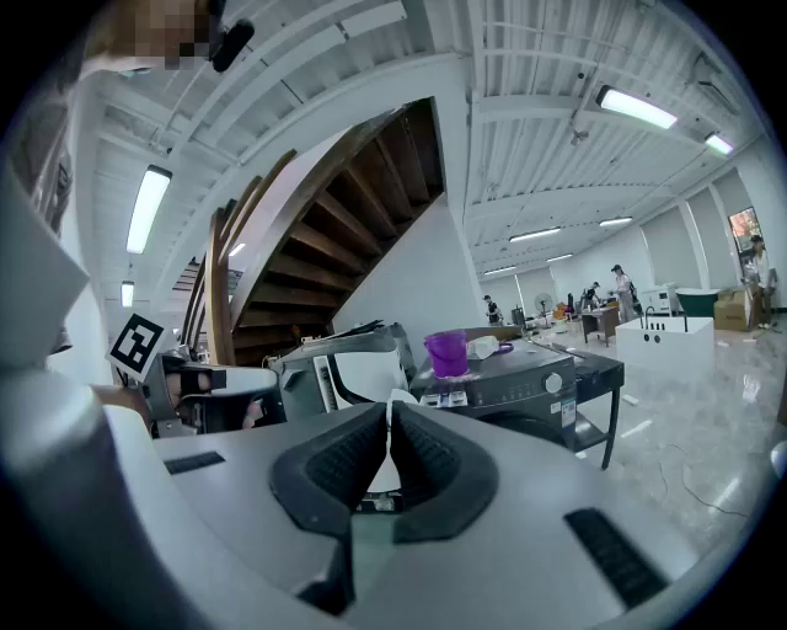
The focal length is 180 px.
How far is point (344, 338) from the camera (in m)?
0.933
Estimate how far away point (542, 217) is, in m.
2.877
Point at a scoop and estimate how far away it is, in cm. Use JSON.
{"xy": [482, 348], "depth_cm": 81.0}
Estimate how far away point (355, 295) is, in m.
2.251
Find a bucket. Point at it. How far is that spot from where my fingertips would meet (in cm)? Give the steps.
Where the fingertips would meet: pixel (381, 397), depth ~ 10.7 cm
Bucket: pixel (445, 353), depth ~ 66.1 cm
Ahead = object depth - fingertip depth = 66.1 - 10.7 = 55.4 cm
Right of the fingertips ~ 20.2 cm
Down from the fingertips ~ 10.6 cm
Total distance = sqrt(ahead**2 + right**2 + down**2) = sqrt(55.4**2 + 20.2**2 + 10.6**2) = 59.9 cm
